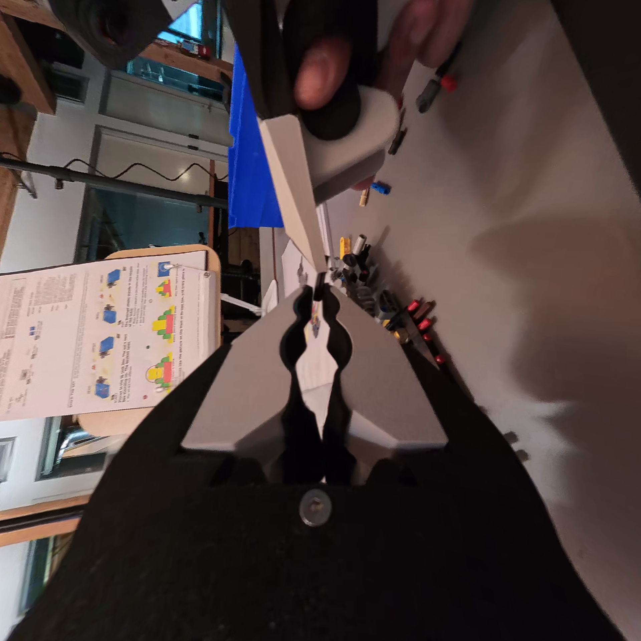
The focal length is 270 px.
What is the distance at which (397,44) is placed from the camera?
123mm

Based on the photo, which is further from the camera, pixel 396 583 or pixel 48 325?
pixel 48 325

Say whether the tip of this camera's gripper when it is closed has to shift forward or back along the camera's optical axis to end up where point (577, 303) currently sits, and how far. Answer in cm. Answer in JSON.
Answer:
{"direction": "back", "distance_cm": 4.9}

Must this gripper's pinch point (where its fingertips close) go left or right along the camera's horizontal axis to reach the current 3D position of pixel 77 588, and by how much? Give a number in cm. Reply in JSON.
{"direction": "left", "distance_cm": 3.9}

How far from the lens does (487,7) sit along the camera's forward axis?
0.140 meters

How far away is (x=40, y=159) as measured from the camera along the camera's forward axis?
3.580 meters

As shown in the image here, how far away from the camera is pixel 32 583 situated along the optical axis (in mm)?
2632

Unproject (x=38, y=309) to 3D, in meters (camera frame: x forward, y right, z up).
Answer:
(0.513, -0.538, 0.020)

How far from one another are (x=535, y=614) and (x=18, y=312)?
77.9cm

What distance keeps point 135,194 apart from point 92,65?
81.73 inches

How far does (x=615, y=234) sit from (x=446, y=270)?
73 millimetres

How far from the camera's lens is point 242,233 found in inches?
159.54

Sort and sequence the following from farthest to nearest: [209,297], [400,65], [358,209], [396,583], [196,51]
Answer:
1. [196,51]
2. [209,297]
3. [358,209]
4. [400,65]
5. [396,583]

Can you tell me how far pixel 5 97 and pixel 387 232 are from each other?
5.659m

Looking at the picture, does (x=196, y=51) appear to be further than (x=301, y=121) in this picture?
Yes

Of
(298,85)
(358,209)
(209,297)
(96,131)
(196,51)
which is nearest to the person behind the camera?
(298,85)

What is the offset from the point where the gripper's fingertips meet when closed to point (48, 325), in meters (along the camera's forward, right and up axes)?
(0.349, -0.508, -0.023)

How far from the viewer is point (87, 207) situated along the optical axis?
12.107 feet

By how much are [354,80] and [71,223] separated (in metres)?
4.826

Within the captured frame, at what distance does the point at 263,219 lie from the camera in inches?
18.50

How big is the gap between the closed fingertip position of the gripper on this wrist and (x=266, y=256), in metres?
0.573

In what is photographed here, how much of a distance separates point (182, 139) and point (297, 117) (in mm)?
5667

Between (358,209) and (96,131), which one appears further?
(96,131)

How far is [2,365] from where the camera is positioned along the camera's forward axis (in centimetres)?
49.1

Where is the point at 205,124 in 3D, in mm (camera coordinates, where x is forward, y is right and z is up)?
(4698, -2003, 3420)

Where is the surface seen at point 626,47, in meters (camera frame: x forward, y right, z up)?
(0.081, 0.092, 0.082)

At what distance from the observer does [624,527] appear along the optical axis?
9.1cm
